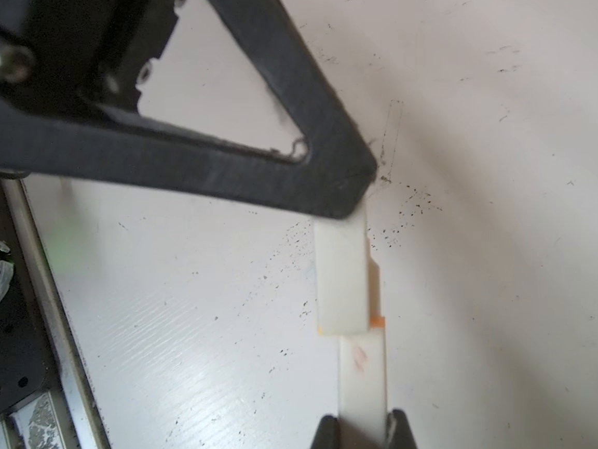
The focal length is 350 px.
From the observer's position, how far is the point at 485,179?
0.280 metres

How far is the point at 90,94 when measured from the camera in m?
0.084

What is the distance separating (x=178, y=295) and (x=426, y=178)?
22.0cm

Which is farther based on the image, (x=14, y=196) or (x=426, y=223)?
(x=14, y=196)

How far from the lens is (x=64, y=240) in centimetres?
32.4

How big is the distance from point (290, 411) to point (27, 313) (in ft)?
0.660

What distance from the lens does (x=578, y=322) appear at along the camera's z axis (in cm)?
22.3

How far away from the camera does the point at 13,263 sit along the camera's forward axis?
30.6cm

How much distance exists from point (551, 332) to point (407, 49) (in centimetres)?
28.3

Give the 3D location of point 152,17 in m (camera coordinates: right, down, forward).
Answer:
(-0.032, -0.044, 0.089)

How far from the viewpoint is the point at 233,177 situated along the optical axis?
0.245 ft

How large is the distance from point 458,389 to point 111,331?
25.4cm

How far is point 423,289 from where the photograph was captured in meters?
0.253

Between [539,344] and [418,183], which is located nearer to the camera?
[539,344]

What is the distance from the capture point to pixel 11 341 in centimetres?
28.0

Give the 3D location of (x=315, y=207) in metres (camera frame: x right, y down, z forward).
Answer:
(0.004, -0.003, 0.076)

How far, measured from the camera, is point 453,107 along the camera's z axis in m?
0.314

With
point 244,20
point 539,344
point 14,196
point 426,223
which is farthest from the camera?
point 14,196

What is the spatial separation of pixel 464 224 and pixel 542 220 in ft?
0.213

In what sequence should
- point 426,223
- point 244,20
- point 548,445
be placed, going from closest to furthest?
point 244,20, point 548,445, point 426,223

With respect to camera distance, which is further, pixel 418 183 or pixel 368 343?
pixel 418 183

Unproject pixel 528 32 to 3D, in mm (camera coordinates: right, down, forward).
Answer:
(243, -190, 337)

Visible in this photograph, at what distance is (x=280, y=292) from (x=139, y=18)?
20.9cm
